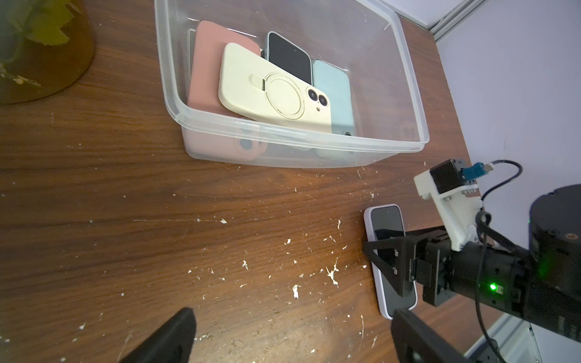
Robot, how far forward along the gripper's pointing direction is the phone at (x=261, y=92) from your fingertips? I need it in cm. 19.6
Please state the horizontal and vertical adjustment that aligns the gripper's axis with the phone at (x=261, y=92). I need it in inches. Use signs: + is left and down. [1.3, -3.1]
